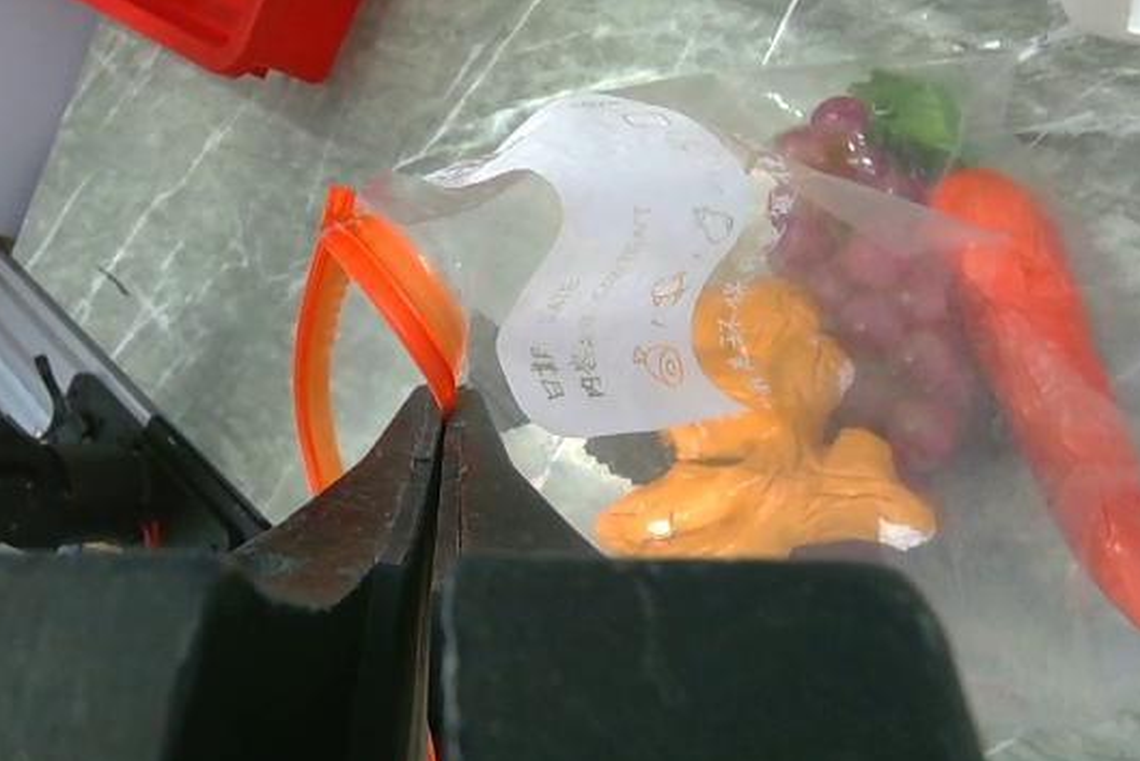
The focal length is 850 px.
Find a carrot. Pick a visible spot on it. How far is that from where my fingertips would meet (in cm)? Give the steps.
Where the fingertips would meet: at (447, 407), depth ≈ 14.9 cm
Carrot: at (1018, 289), depth ≈ 27.7 cm
Forward = object depth - fingertip depth = 27.7 - 14.9 = 12.8 cm
Right of the fingertips ≈ 18.4 cm
Down from the fingertips ≈ -2.3 cm
Distance = sqrt(forward^2 + right^2 + down^2) = sqrt(12.8^2 + 18.4^2 + (-2.3)^2) = 22.5 cm
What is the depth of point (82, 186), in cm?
63.9
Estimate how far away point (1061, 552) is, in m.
0.28
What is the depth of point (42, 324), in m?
0.64
